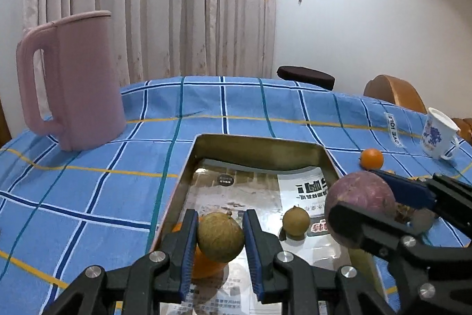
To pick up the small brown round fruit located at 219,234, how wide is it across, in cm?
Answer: Just about 2.7 cm.
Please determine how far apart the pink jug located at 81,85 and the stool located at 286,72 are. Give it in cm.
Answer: Roughly 203.2 cm in a straight line.
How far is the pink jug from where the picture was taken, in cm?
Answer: Close to 25.3 cm.
